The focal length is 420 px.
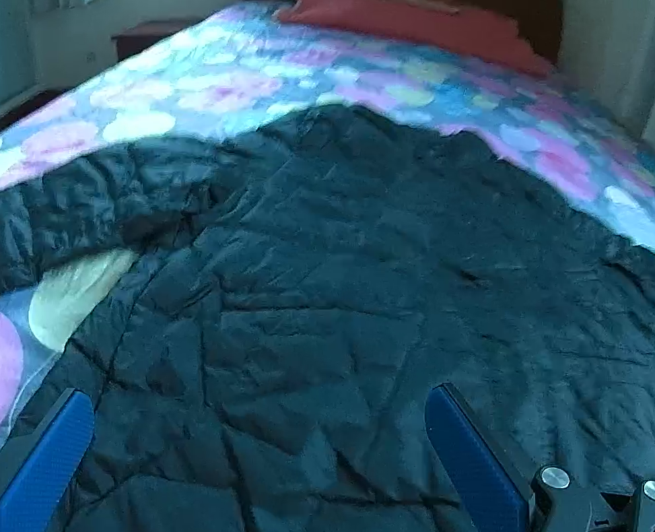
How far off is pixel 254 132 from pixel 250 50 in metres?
0.547

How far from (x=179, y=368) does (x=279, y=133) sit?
0.316 meters

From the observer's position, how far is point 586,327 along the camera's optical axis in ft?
0.995

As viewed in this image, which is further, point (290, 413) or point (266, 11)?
point (266, 11)

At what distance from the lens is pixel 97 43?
1711mm

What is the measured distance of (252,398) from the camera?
0.666 feet

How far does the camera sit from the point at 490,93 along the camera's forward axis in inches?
33.80

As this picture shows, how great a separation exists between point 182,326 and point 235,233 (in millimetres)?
96

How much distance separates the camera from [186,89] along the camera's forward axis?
24.35 inches

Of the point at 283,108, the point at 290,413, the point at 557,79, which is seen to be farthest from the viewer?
the point at 557,79

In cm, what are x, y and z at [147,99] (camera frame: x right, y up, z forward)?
(-27.8, 27.1, 57.3)

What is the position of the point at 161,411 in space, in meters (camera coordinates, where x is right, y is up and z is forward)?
(-0.083, -0.075, 0.189)

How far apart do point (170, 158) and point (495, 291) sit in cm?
31.1

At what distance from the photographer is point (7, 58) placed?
1.532 meters

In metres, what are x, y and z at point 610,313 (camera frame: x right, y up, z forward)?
(0.277, -0.042, 0.327)

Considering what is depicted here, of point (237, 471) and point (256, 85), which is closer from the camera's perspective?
point (237, 471)

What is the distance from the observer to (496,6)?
1.446 m

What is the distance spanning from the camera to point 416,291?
0.295 metres

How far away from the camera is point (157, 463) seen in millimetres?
166

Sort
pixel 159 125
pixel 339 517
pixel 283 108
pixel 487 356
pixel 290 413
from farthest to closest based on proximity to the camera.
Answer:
pixel 283 108 → pixel 159 125 → pixel 487 356 → pixel 290 413 → pixel 339 517

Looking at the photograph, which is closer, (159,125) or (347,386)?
(347,386)

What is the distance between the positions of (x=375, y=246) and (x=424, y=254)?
4.5 centimetres

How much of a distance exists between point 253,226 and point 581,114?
110.7cm
